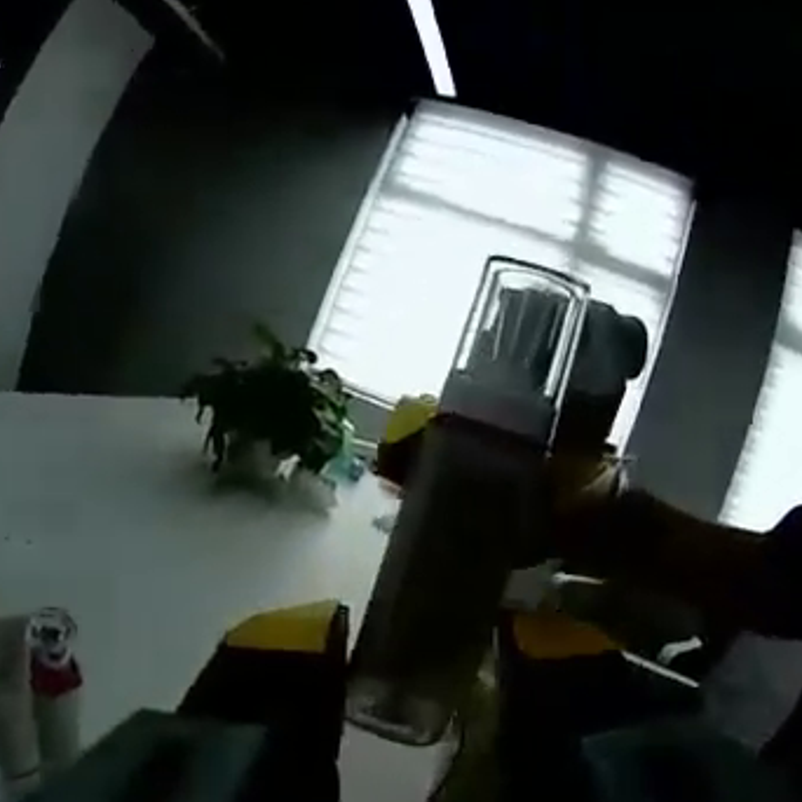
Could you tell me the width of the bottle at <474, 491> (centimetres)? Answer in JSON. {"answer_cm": 3.1}
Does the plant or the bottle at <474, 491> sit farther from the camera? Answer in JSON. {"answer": "plant"}
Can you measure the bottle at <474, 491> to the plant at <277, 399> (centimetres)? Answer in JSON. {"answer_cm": 101.0}
